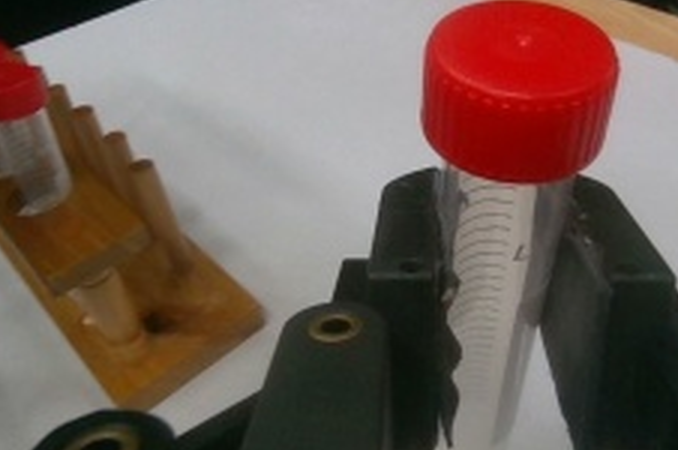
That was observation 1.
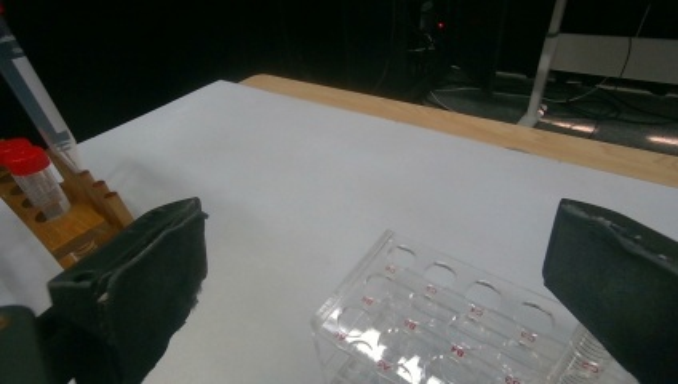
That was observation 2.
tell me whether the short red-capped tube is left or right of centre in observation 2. left
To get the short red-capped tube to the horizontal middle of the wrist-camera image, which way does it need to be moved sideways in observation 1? right
